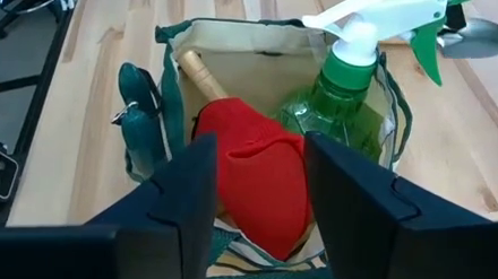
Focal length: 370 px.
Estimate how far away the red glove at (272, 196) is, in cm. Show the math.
Physical size ~ 8.8 cm
Endpoints: (232, 97), (294, 251)
Size in the image = sqrt((294 - 232)**2 + (251 - 97)**2) = 166 px
Distance = focal length * physical size / size in the image = 370 * 8.8 / 166 = 19.6 cm
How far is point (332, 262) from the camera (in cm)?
8.8
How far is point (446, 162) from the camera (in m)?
0.320
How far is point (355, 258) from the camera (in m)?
0.075
